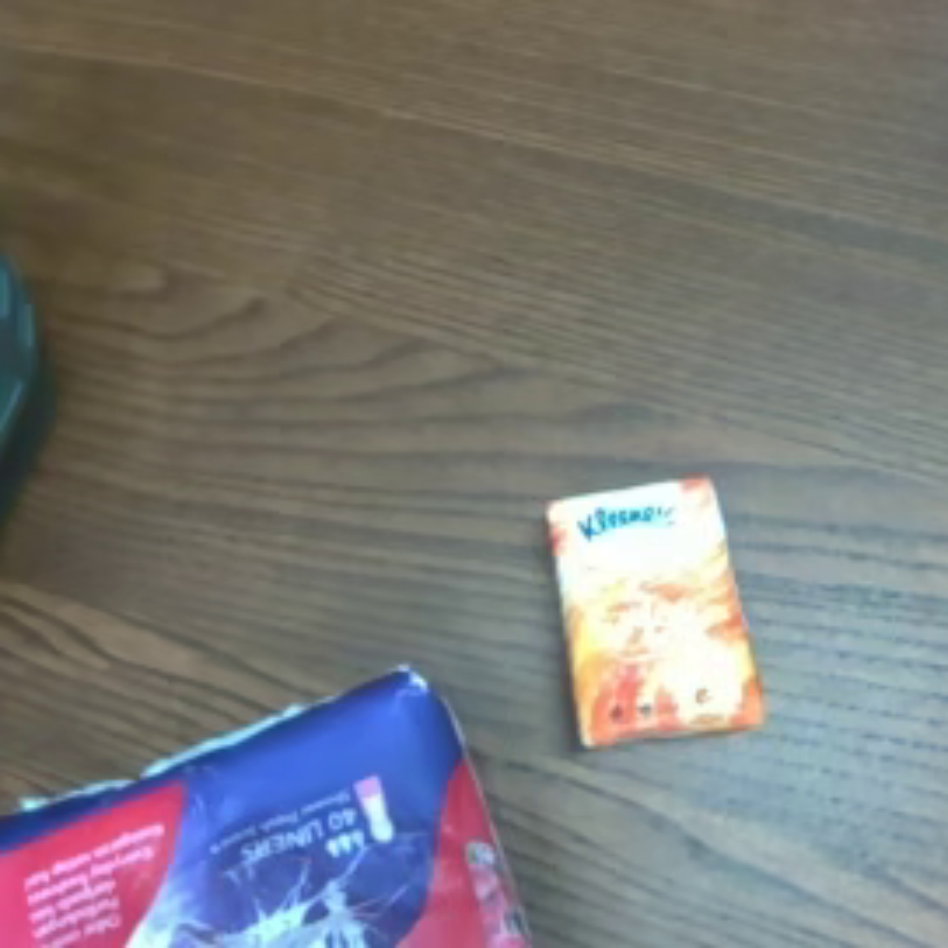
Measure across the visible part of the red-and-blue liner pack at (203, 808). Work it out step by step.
True span: about 12.5 cm
Opposite edges: (29, 808), (484, 808)
Apparent span = 484 - 29 = 455 px
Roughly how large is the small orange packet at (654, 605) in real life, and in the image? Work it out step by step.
True span: about 7.3 cm
Opposite edges: (637, 488), (674, 737)
Apparent span = sqrt((674 - 637)^2 + (737 - 488)^2) = 252 px
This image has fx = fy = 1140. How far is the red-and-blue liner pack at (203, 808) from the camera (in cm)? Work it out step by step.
Depth = focal length * true span / apparent span = 1140 * 12.5 / 455 = 31.3 cm
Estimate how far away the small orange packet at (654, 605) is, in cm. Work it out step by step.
Depth = focal length * true span / apparent span = 1140 * 7.3 / 252 = 33.0 cm
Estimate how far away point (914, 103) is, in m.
0.44
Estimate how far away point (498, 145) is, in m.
0.45
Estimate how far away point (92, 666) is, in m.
0.37
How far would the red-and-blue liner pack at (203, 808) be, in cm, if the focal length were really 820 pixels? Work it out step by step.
Depth = focal length * true span / apparent span = 820 * 12.5 / 455 = 22.5 cm
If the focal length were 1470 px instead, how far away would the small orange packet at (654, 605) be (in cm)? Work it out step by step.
Depth = focal length * true span / apparent span = 1470 * 7.3 / 252 = 42.6 cm
